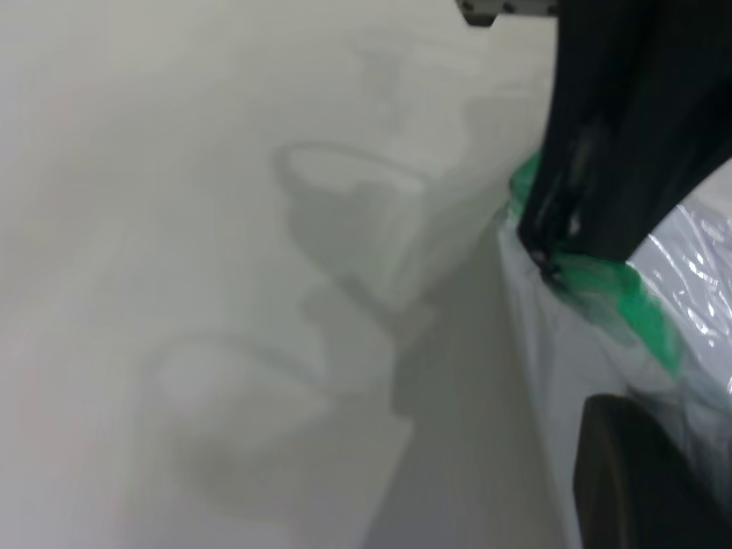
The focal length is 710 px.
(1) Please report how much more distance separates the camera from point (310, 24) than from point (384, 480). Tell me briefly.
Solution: With point (384, 480) set to zero depth, point (310, 24) sits at 0.156 m.
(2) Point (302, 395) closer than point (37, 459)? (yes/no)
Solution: no
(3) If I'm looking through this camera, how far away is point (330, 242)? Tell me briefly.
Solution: Point (330, 242) sits 0.269 m from the camera.
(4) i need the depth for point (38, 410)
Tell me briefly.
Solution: The distance from the camera to point (38, 410) is 0.201 m.
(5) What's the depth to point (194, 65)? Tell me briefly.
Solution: Point (194, 65) appears at a camera distance of 0.322 m.
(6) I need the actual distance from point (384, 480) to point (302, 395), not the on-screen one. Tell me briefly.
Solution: The segment joining point (384, 480) and point (302, 395) has a length of 0.037 m.
